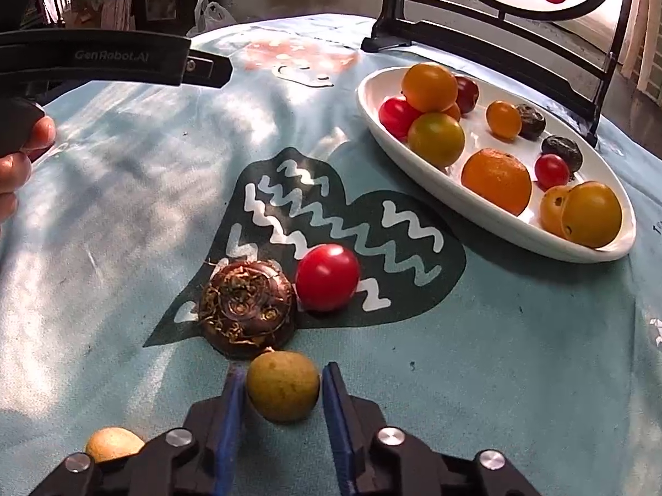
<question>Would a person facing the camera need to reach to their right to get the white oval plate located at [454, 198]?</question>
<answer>no</answer>
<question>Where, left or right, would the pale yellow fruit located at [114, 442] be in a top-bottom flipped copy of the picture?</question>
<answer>left</answer>
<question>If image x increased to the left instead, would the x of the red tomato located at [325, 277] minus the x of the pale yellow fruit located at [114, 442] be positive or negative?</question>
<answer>negative</answer>
